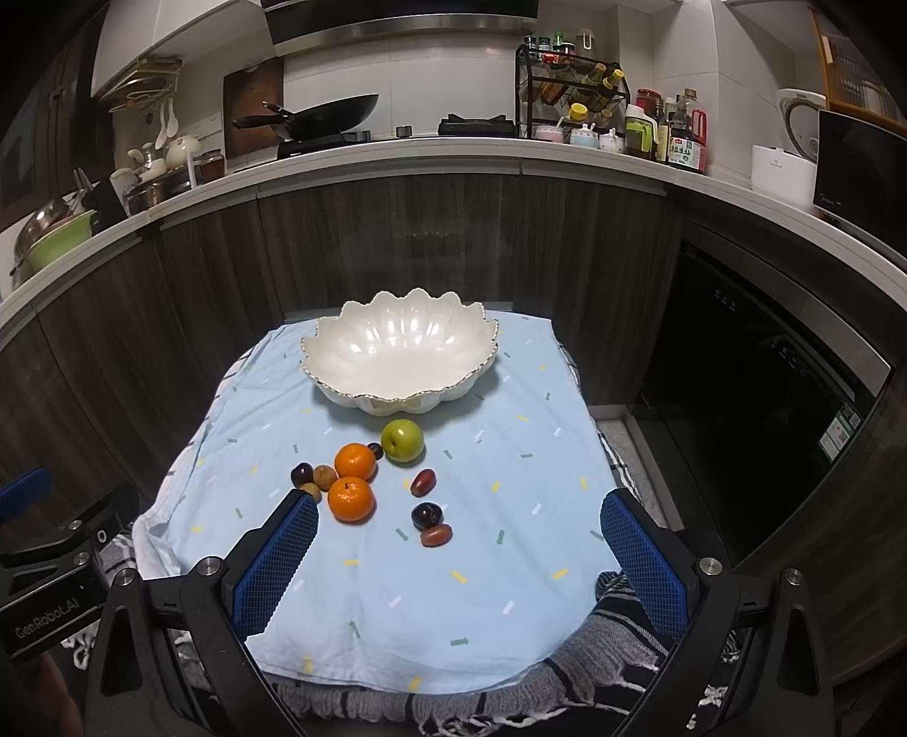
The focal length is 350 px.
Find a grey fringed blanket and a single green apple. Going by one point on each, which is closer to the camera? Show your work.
Grey fringed blanket: pixel (567, 681), depth ≈ 16.5 cm
Single green apple: pixel (401, 441), depth ≈ 37.1 cm
Comparison: 16.5 < 37.1
Closer: grey fringed blanket
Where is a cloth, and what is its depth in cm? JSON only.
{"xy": [397, 590], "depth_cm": 27.0}
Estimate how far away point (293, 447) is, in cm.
40.4
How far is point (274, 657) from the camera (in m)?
0.21
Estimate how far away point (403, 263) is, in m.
0.75
